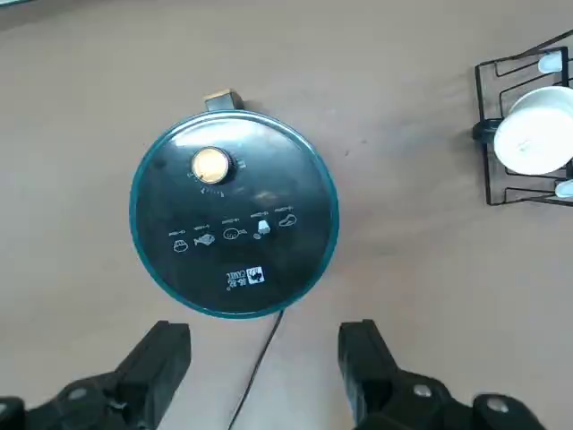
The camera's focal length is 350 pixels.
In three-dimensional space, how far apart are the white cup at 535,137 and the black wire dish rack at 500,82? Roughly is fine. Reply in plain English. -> About 7 inches, straight-line.
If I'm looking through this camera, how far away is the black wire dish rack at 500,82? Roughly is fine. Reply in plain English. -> It's 21 inches away.
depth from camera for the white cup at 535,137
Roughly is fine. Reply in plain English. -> The camera is 17 inches from the white cup at 535,137.
